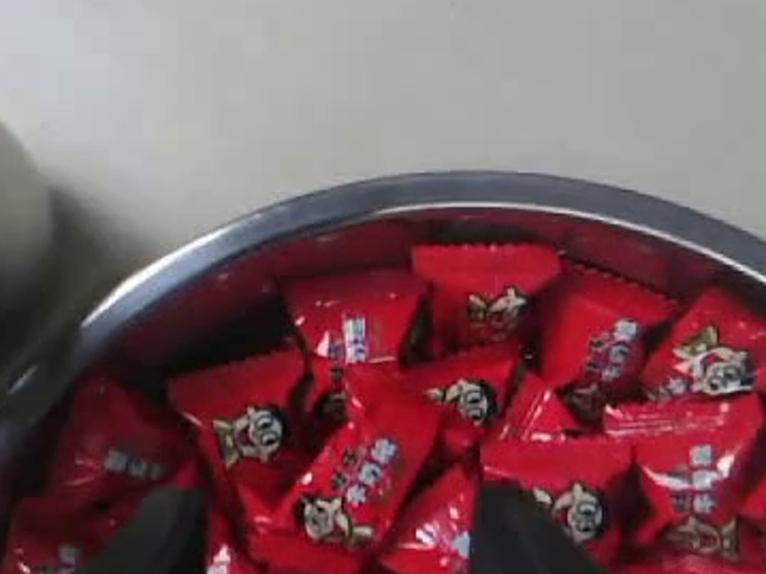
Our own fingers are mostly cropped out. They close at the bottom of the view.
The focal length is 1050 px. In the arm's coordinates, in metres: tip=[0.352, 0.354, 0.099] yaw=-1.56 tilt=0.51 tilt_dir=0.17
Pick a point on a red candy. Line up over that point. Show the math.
Red candy: pixel (487, 284)
Where the gripper would land: (371, 511)
Error right in the image ≈ 0.022 m
Error up in the image ≈ 0.045 m
Image right, in the arm's axes = (cos(yaw), sin(yaw)) = (cos(-1.56), sin(-1.56)) = (0.011, -1.000)
Image up, in the arm's axes = (-sin(yaw), cos(yaw)) = (1.000, 0.011)
Move = error right × image right + error up × image up = 0.022 × (0.011, -1.000) + 0.045 × (1.000, 0.011) = (0.045, -0.022) m
Target = tip + move = (0.352, 0.354) + (0.045, -0.022) = (0.397, 0.332) m
Length of the move = √(0.045² + (-0.022)²) = 0.050 m
Lined up before the move (within 0.02 m)? 0.050 ≥ 0.02, so no
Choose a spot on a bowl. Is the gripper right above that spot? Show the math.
Bowl: pixel (203, 306)
Where the gripper would land: (371, 511)
Error right in the image ≈ -0.035 m
Error up in the image ≈ 0.039 m
Image right, in the arm's axes = (cos(yaw), sin(yaw)) = (cos(-1.56), sin(-1.56)) = (0.011, -1.000)
Image up, in the arm's axes = (-sin(yaw), cos(yaw)) = (1.000, 0.011)
Move = error right × image right + error up × image up = -0.035 × (0.011, -1.000) + 0.039 × (1.000, 0.011) = (0.039, 0.035) m
Target = tip + move = (0.352, 0.354) + (0.039, 0.035) = (0.391, 0.389) m
Length of the move = √(0.039² + 0.035²) = 0.052 m
Lined up (within 0.02 m)? 0.052 ≥ 0.02, so no
